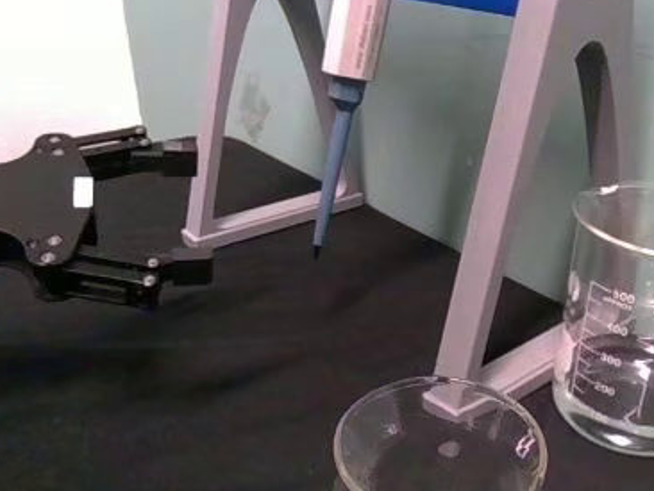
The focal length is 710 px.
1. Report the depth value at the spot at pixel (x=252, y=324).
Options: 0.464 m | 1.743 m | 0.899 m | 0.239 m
0.464 m
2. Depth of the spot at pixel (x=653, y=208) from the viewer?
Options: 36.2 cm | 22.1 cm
36.2 cm
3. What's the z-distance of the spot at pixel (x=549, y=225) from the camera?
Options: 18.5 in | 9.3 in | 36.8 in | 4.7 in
18.5 in
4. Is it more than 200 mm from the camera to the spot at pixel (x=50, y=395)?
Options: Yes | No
Yes
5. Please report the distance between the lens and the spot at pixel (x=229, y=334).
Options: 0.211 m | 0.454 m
0.454 m
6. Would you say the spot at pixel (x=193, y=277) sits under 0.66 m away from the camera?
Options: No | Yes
Yes
